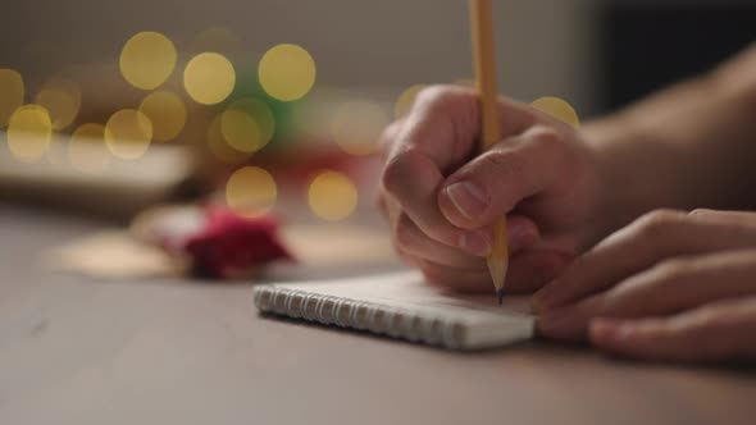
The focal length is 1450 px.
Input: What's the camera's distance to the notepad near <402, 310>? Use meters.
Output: 0.58 m.
